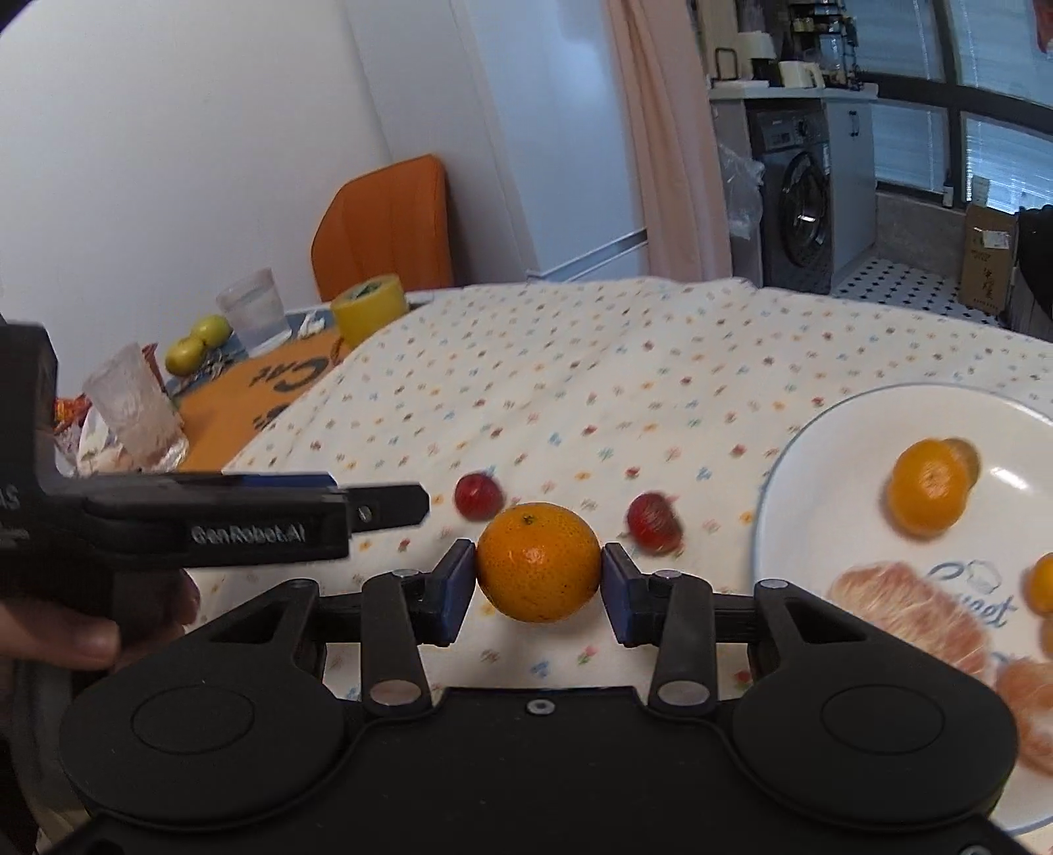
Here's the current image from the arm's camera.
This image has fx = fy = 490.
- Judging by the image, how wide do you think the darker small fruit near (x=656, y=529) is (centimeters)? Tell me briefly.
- That'd be about 2.1 cm.
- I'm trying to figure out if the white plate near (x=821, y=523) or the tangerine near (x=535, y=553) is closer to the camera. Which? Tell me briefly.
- That would be the tangerine.
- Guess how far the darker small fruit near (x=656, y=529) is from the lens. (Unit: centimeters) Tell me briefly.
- Looks like 20.0 cm.
